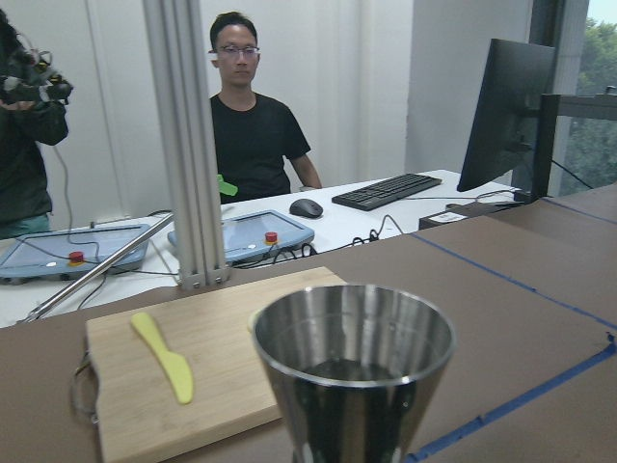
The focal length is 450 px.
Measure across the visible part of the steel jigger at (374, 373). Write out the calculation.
Physical size ≈ 4.8 cm
Endpoints: (266, 373), (442, 373)
Apparent size = 442 - 266 = 176 px
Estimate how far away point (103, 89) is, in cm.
220.6
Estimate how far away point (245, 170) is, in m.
1.805
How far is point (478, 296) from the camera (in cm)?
62.2
